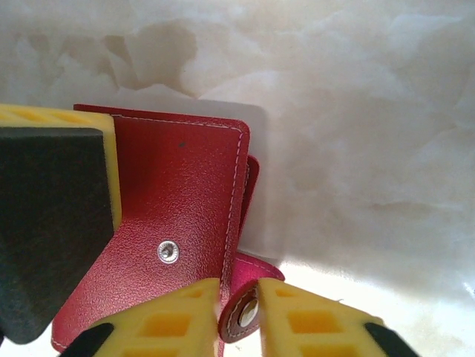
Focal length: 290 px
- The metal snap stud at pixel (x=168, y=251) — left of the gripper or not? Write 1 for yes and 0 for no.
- 1
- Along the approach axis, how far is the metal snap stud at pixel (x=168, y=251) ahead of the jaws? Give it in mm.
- 24mm more.
